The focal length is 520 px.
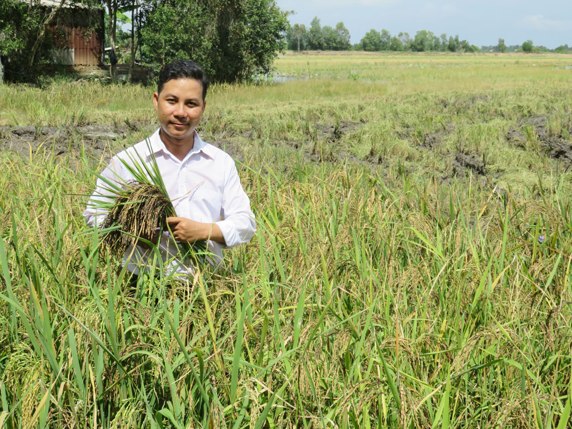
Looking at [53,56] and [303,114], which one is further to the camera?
[53,56]

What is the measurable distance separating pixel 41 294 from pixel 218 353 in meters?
0.54

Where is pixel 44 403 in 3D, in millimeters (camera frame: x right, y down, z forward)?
(-591, 461, 1267)

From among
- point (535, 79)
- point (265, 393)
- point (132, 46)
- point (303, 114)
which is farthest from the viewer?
point (535, 79)

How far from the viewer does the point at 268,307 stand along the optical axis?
1999mm

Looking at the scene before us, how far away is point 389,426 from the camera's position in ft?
5.41

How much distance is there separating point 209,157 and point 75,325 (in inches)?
33.1

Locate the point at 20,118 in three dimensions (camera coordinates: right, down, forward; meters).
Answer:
(-4.12, -1.49, 8.02)

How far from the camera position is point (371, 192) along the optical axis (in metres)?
3.47

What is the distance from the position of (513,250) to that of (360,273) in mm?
896

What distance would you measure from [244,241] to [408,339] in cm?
76

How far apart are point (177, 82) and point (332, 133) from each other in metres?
6.37

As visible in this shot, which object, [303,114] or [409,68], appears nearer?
[303,114]

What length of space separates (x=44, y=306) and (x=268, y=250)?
3.79ft

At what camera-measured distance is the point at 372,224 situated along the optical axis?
283cm

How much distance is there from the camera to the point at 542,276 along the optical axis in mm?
2338

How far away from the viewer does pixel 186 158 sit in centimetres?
207

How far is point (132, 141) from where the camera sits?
17.8 feet

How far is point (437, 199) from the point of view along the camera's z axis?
339cm

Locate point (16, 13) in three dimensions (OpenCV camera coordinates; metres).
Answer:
(-8.06, -6.02, 15.48)

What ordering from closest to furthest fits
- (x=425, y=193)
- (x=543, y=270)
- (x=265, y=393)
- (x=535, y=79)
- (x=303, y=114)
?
(x=265, y=393) → (x=543, y=270) → (x=425, y=193) → (x=303, y=114) → (x=535, y=79)

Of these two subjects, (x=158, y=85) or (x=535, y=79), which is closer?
(x=158, y=85)

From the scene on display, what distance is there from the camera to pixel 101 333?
1667 mm
